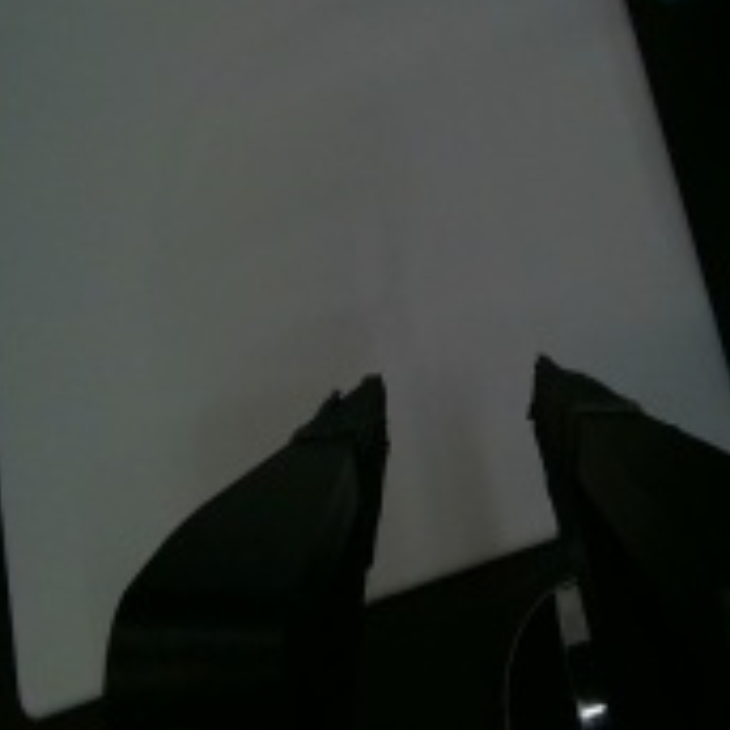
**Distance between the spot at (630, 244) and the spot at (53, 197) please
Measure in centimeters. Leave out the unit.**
23.5

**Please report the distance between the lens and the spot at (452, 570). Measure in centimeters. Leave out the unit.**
22.8

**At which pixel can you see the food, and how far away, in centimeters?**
No food in view.

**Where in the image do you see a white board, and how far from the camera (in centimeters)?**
(265, 163), 26.4 cm

